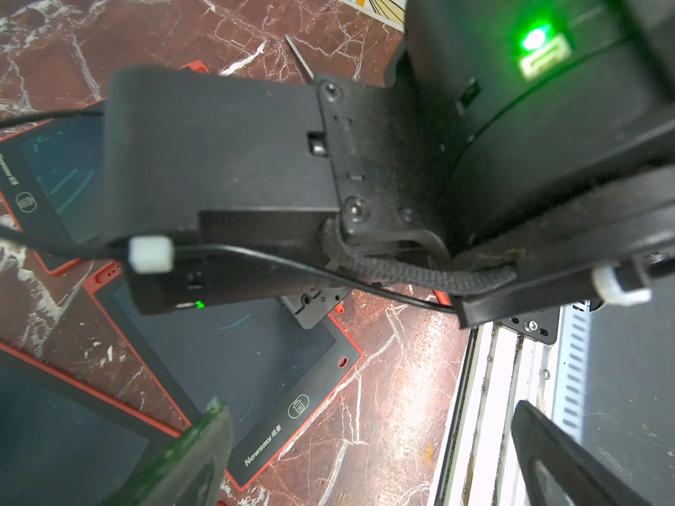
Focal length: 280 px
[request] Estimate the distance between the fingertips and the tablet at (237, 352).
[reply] 8.3 inches
